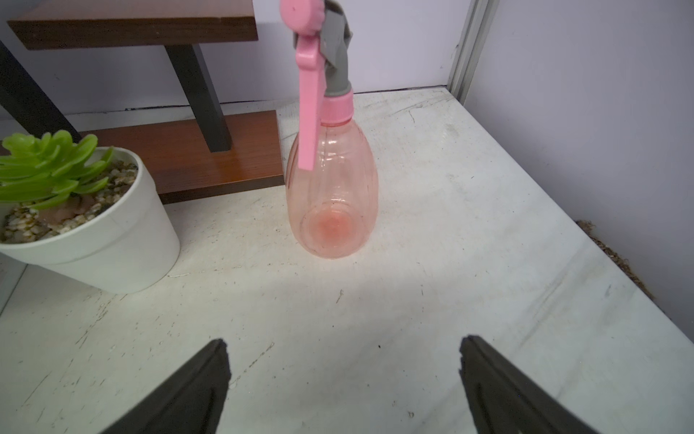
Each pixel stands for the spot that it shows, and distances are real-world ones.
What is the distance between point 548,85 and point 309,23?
373 mm

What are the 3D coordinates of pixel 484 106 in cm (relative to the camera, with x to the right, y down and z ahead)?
(25.2, -17.6, 43.3)

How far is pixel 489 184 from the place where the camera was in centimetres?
31.0

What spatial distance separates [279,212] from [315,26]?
200 millimetres

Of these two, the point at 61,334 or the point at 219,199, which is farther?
the point at 219,199

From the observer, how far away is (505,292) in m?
0.22

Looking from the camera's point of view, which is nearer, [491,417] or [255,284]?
[491,417]

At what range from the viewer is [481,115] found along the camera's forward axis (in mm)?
440

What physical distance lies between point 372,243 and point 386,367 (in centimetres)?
10.5

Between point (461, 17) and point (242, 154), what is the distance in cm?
41.7

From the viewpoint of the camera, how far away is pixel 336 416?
164mm

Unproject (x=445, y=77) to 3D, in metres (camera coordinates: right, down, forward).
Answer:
(0.203, -0.246, 0.479)

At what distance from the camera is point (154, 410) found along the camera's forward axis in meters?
0.06

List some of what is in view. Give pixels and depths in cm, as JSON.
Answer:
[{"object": "pink spray bottle", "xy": [331, 195], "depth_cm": 18.7}]

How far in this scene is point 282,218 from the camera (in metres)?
0.27

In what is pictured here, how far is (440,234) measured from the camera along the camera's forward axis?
0.26 meters

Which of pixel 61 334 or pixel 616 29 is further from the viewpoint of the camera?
pixel 616 29

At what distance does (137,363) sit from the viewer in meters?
0.18
